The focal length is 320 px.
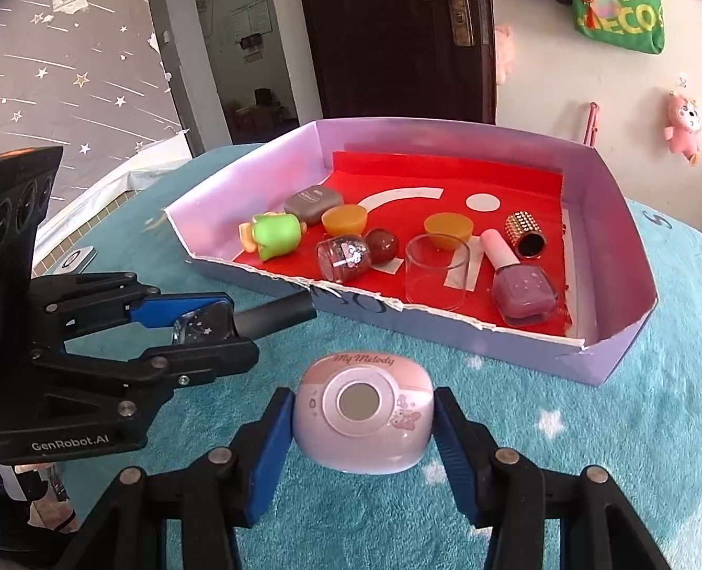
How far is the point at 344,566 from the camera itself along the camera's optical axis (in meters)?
0.093

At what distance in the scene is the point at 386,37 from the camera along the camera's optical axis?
0.824 m

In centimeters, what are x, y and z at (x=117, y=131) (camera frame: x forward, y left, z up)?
(54.1, 54.7, 37.5)

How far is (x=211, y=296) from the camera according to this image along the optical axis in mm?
163

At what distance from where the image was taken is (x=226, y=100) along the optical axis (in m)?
4.122

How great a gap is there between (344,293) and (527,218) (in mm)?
149

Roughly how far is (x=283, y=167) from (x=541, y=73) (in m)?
1.065

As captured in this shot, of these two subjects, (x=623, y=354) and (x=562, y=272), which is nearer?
(x=623, y=354)

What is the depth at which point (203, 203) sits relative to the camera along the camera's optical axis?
9.83 inches

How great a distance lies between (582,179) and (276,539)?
0.359 metres

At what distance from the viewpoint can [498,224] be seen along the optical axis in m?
0.244

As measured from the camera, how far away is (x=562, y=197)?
0.847ft

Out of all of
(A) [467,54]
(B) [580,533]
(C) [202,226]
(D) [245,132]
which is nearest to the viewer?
(B) [580,533]

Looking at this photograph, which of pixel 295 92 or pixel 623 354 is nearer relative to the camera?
pixel 623 354

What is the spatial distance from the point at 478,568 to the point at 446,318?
11.2 cm

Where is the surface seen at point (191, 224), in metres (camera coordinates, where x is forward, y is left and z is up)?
(0.243, 0.133, 0.053)

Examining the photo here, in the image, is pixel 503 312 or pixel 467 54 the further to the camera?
pixel 467 54

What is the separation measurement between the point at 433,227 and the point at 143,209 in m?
0.478

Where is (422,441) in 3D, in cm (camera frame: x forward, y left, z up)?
(9.3, -2.3, -5.0)

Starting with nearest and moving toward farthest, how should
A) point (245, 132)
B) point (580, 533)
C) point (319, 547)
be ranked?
point (580, 533)
point (319, 547)
point (245, 132)

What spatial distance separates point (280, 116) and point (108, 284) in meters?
4.360

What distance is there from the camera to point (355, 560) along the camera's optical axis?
9.4cm

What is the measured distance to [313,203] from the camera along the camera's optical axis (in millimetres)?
283
